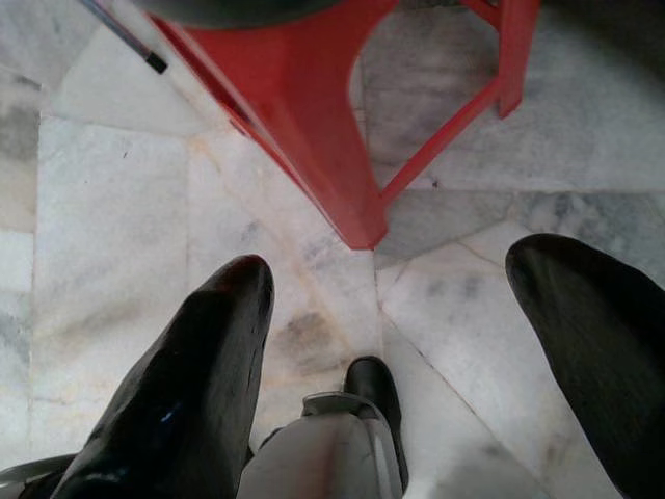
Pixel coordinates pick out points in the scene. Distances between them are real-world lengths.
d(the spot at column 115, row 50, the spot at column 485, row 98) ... 27.2 inches
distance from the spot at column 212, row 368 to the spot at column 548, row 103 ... 27.3 inches
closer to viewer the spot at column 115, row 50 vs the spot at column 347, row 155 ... The spot at column 347, row 155
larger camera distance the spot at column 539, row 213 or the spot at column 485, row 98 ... The spot at column 539, row 213
